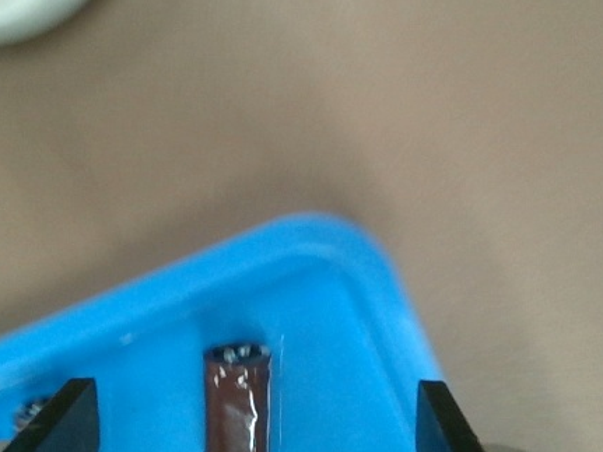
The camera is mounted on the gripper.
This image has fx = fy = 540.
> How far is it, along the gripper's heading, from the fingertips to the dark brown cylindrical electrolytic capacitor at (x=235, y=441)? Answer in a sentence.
Only counting the approach direction, the dark brown cylindrical electrolytic capacitor at (x=235, y=441) is forward of the fingertip plane by 4.8 cm.
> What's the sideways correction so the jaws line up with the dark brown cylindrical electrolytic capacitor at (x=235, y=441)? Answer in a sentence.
The arm's lateral step to align the jaws with the dark brown cylindrical electrolytic capacitor at (x=235, y=441) is 1.2 cm to the left.
